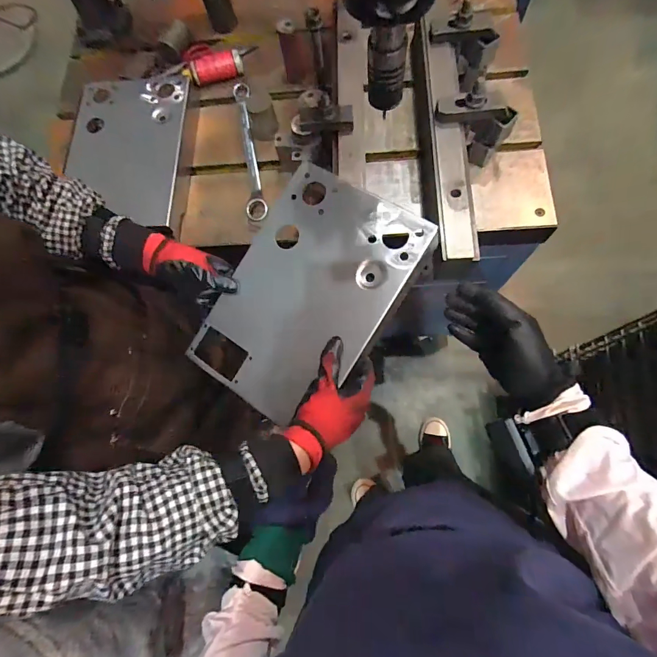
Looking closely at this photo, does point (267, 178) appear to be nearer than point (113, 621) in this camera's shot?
No

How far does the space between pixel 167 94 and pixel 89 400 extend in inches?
21.95

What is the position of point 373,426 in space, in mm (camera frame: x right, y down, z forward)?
(155, 334, 1303)

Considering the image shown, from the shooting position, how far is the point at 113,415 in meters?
0.487

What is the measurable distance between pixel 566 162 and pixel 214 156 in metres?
1.553

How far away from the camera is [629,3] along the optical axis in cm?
148.0

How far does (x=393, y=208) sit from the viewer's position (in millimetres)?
465

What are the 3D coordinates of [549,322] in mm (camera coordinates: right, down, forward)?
(910, -26, 1571)

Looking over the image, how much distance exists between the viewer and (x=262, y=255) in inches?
19.39

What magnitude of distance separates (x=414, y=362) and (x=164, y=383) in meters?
0.916

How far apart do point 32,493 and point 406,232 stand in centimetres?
43.8

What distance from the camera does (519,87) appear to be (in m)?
0.649

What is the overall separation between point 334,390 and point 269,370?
9.6cm

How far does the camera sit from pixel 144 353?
53.2cm

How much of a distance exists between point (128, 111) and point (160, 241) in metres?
0.333

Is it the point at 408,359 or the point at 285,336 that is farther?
the point at 408,359

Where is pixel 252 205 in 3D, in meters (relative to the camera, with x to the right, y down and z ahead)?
(-0.125, -0.202, 0.623)

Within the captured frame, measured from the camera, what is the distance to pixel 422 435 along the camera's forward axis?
49.35 inches

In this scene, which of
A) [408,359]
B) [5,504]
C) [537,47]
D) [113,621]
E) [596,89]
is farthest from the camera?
[537,47]

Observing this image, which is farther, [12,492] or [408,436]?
[408,436]

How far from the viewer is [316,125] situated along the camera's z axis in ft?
1.863

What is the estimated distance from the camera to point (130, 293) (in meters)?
0.552

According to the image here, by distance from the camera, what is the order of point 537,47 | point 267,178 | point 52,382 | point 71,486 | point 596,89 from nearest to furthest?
point 71,486
point 52,382
point 267,178
point 596,89
point 537,47
